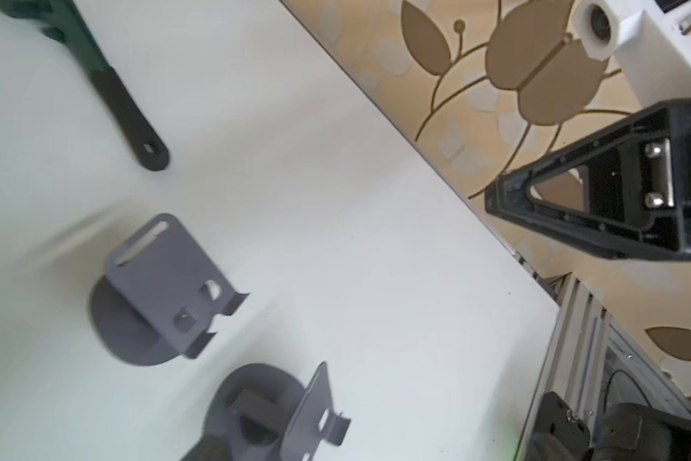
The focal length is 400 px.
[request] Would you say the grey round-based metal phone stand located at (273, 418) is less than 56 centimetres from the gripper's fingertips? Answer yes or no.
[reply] yes
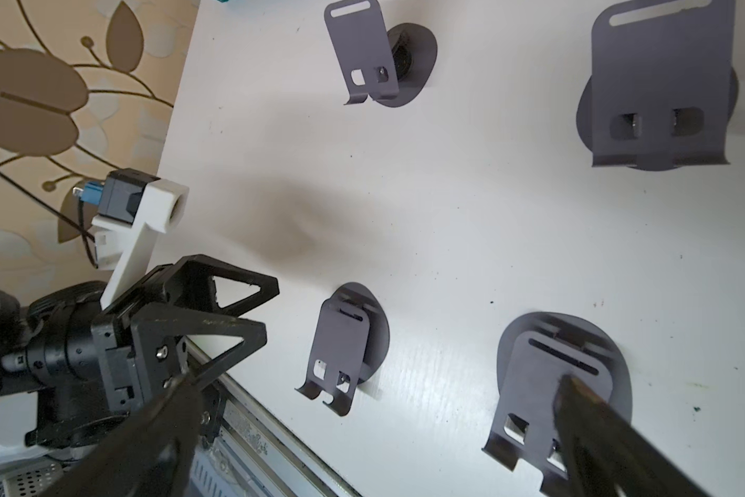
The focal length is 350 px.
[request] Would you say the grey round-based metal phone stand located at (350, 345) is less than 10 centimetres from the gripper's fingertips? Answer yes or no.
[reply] no
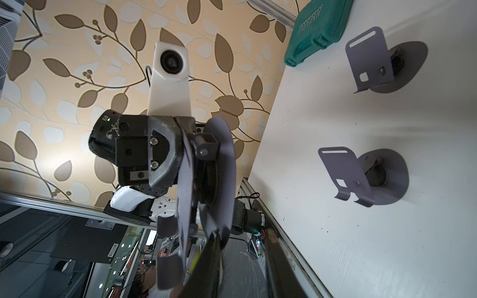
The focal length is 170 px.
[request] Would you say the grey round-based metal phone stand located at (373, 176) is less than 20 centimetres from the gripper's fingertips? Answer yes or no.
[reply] no
